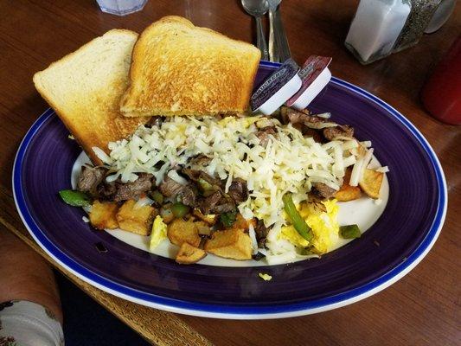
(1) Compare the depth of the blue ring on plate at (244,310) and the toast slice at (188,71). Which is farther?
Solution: The toast slice.
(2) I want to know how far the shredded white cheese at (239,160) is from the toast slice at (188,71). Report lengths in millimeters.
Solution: Looks like 106 millimeters.
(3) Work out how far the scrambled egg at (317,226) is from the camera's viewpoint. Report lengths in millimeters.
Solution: Looks like 445 millimeters.
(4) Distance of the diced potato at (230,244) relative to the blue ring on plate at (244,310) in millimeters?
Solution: ~53 millimeters
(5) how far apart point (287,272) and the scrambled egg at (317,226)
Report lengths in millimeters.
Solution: I get 42 millimeters.
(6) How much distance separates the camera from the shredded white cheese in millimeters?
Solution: Roughly 452 millimeters.
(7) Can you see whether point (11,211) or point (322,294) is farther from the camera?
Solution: Point (11,211), I'd say.
